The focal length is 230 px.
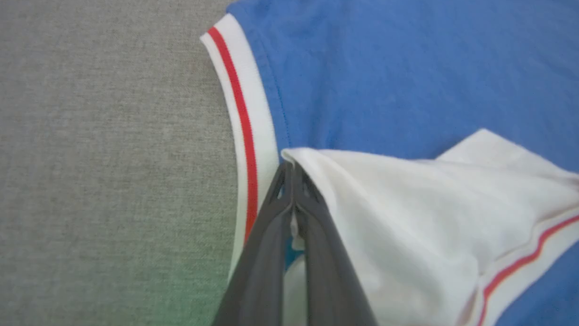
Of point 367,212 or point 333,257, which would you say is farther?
point 367,212

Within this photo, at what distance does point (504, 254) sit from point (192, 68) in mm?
166

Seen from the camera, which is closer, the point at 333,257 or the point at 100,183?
the point at 333,257

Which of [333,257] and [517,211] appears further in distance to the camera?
[517,211]

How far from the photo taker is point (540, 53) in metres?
0.134

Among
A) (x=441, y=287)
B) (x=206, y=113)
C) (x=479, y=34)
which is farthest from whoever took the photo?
(x=479, y=34)

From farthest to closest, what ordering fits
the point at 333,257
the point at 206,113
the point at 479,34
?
the point at 479,34
the point at 206,113
the point at 333,257

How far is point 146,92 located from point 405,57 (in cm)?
13.7

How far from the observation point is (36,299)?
87mm

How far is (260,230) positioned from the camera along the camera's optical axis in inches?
2.79

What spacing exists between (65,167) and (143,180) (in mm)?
38

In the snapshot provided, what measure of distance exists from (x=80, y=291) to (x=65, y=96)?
9.2cm

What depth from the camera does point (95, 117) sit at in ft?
0.350

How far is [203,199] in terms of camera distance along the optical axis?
100mm

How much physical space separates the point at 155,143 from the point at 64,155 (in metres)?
0.043

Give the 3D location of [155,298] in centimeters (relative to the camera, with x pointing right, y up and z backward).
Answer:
(-5.3, -5.3, -9.0)

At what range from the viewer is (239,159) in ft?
0.343

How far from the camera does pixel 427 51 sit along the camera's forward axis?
0.414 feet

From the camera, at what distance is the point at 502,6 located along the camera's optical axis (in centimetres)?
13.9

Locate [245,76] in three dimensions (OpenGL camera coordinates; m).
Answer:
(-0.022, 0.043, -0.112)

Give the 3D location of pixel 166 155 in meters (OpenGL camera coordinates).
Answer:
(-0.056, 0.004, -0.103)

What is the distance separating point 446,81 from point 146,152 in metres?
0.157

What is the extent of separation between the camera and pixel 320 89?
0.378 ft
